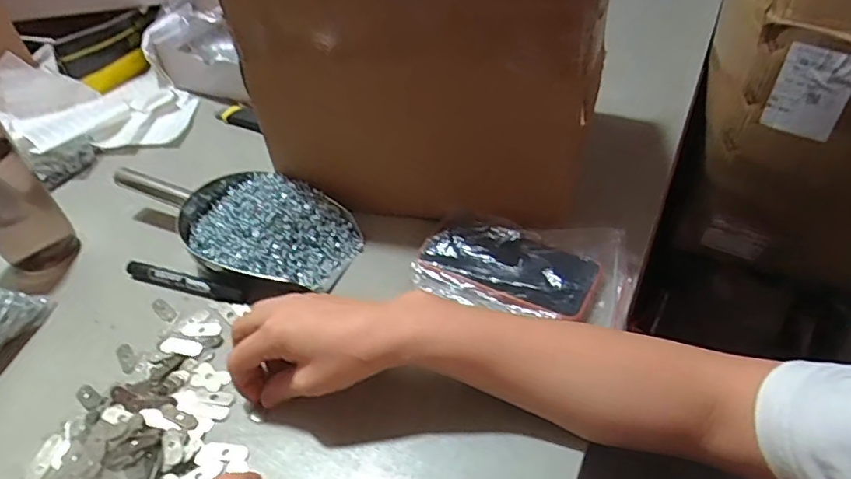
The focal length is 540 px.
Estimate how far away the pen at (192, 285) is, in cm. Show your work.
Edge pixels: (126, 268), (245, 298)
Real size across the line of sight ≈ 11.7 cm
Size in pixels = √((245 - 126)² + (298 - 268)²) = 123 px
Distance from the camera = focal length × real size / size in pixels = 540 × 11.7 / 123 = 51.4 cm
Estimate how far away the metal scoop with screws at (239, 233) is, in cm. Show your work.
Edge pixels: (121, 167), (322, 291)
Real size across the line of sight ≈ 24.4 cm
Size in pixels = √((322 - 121)² + (291 - 167)²) = 236 px
Distance from the camera = focal length × real size / size in pixels = 540 × 24.4 / 236 = 55.8 cm
